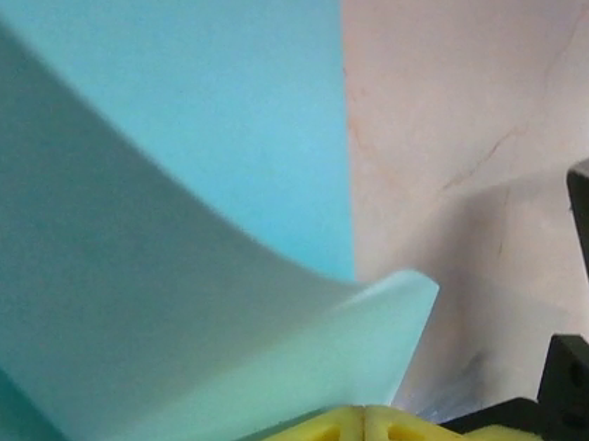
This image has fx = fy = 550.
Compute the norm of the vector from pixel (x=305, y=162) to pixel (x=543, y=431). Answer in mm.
roughly 88 mm

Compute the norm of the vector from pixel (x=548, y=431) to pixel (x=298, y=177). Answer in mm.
roughly 88 mm

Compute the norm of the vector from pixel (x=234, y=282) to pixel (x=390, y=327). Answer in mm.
roughly 34 mm

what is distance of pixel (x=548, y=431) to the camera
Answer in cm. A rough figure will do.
I'd estimate 12 cm.

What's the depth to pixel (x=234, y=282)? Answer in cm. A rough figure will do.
Estimated at 8 cm.

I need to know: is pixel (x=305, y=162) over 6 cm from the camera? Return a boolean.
True

